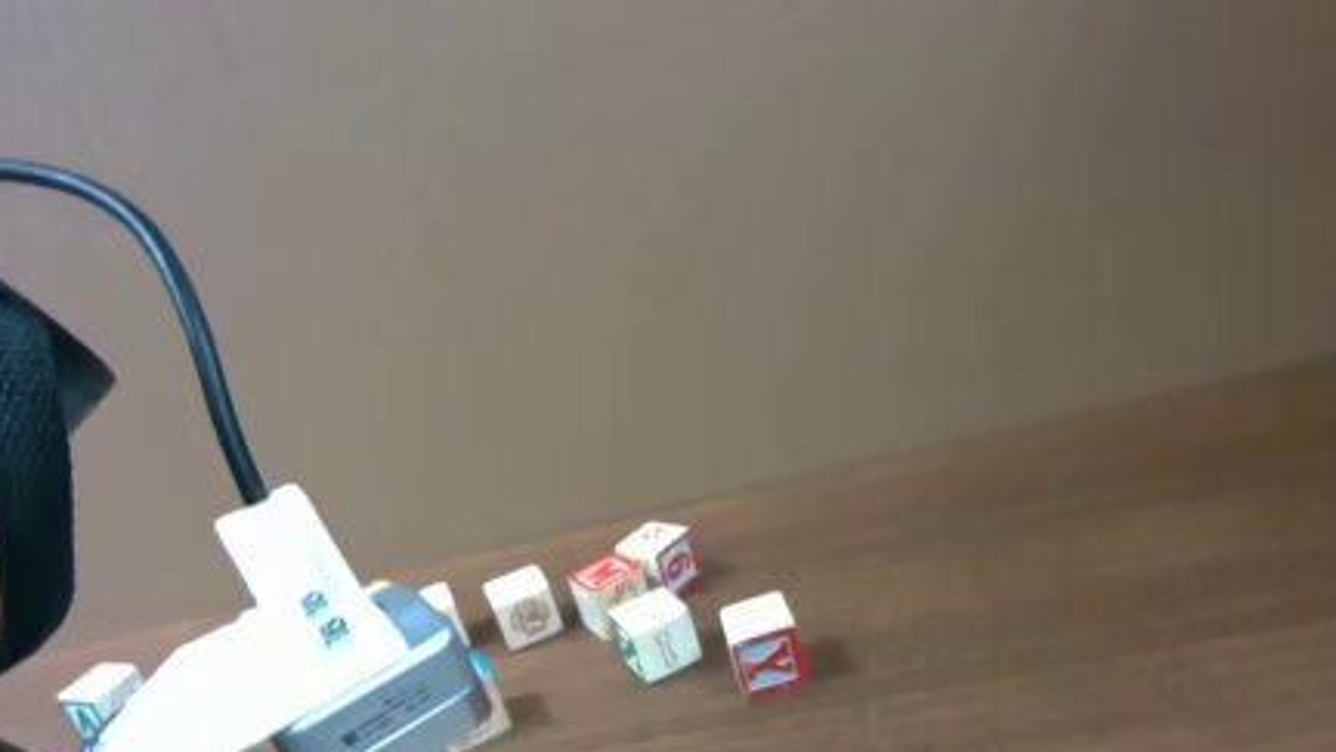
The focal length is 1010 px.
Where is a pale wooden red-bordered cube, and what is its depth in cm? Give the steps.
Position in the image: (762, 632)
Opposite edges: (751, 601), (779, 693)
Size in the image = √((779 − 751)² + (693 − 601)²) = 96 px
Actual size ≈ 4.2 cm
Depth = focal length × actual size ÷ size in the image = 1010 × 4.2 ÷ 96 = 44.2 cm
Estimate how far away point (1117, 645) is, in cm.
40.9
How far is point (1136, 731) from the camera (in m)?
0.363
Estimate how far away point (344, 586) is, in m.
0.219
